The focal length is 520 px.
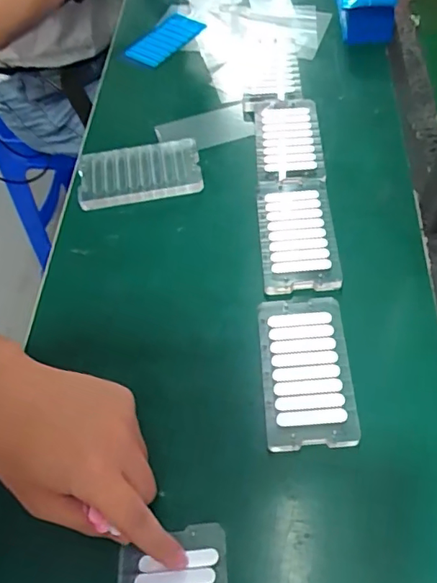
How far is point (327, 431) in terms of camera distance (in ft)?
1.209

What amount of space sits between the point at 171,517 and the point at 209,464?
1.73 inches

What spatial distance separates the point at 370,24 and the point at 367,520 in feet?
1.811

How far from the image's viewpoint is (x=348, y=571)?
1.089 ft

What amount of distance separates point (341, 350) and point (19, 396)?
0.233 m

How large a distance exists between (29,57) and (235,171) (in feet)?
1.651

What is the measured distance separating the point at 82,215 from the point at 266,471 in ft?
1.010

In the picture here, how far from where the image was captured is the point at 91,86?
90.7cm

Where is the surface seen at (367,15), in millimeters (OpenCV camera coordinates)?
(175, -322, 606)

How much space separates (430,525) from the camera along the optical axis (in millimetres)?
336

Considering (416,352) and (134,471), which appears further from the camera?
(416,352)

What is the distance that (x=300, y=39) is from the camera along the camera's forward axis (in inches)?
25.65

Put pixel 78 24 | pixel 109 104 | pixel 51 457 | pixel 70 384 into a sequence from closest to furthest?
pixel 51 457 < pixel 70 384 < pixel 109 104 < pixel 78 24

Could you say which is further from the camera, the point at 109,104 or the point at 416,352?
the point at 109,104

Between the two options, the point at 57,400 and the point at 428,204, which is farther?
the point at 428,204

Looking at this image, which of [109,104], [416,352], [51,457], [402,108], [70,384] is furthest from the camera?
[109,104]

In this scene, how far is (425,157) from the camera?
0.522 m

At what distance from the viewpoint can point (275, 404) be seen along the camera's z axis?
1.262 feet

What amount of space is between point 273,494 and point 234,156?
0.337 m

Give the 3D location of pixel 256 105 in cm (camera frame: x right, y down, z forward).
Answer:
(4.2, -20.3, 57.3)

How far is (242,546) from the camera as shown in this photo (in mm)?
347

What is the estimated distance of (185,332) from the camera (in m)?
0.434

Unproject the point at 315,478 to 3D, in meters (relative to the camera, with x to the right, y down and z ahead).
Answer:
(0.070, 0.135, 0.365)
